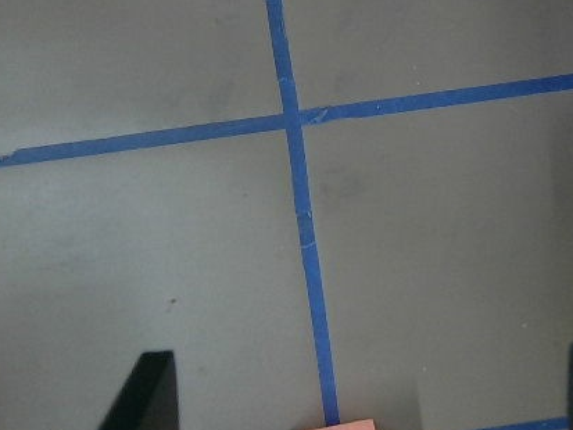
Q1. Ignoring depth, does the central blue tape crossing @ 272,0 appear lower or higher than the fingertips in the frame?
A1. higher

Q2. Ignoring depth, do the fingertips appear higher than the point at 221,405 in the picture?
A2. yes

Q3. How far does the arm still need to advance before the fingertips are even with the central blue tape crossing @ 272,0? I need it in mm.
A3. 251

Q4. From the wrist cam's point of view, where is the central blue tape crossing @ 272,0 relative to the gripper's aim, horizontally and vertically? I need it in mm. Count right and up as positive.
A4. [-42, +110]

